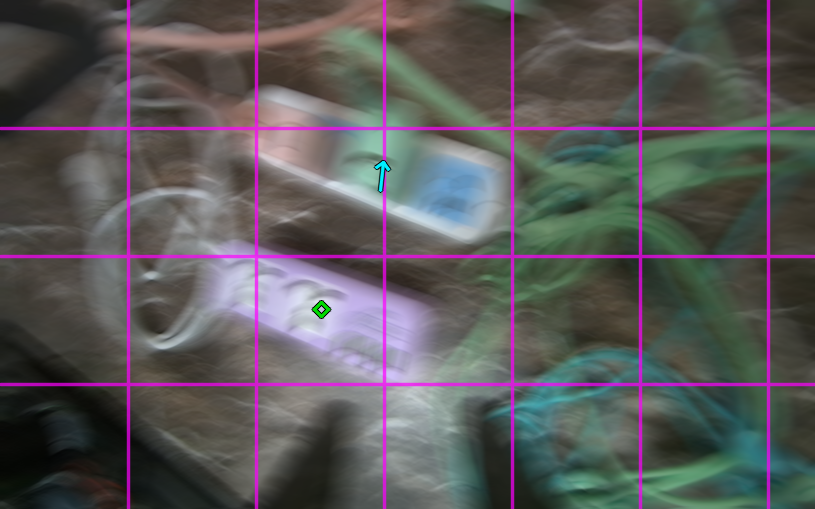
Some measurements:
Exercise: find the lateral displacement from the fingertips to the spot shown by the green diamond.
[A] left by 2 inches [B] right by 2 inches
A
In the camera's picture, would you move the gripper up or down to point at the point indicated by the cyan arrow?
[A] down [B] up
B
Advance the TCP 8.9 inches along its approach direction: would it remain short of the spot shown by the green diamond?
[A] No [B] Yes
A
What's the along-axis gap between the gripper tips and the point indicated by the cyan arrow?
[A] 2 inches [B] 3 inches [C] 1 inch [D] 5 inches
B
